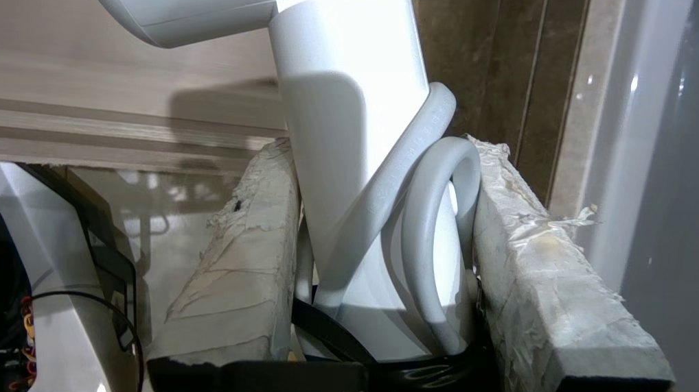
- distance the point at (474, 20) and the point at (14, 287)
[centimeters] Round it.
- It comes to 78 cm.
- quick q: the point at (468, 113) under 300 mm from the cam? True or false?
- false
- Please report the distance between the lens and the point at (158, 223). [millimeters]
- Its depth is about 909 mm.
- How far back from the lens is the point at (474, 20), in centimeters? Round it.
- That's 63 cm.
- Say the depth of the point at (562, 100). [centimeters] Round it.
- Its depth is about 48 cm.
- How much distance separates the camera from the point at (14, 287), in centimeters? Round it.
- I'd estimate 65 cm.
